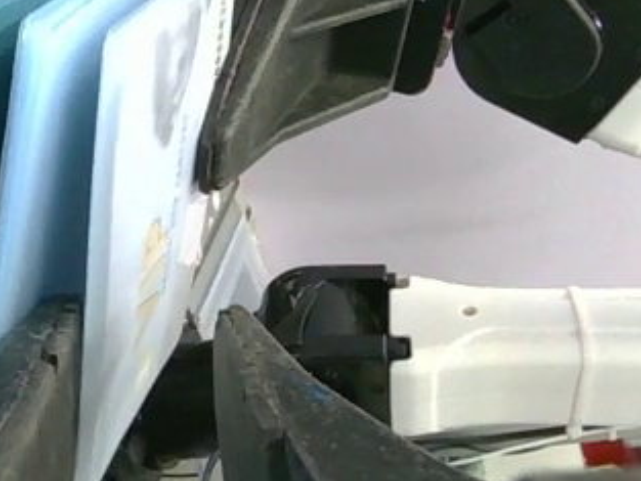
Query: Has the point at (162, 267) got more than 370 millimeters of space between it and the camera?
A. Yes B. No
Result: B
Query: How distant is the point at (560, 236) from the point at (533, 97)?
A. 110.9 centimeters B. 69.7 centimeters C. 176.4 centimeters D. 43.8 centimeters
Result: D
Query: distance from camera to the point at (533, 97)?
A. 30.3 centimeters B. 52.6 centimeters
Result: A
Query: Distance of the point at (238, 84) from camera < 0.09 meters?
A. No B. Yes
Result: A
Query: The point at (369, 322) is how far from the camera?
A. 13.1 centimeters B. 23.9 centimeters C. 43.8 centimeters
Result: C
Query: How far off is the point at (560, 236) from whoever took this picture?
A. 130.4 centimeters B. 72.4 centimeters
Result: B
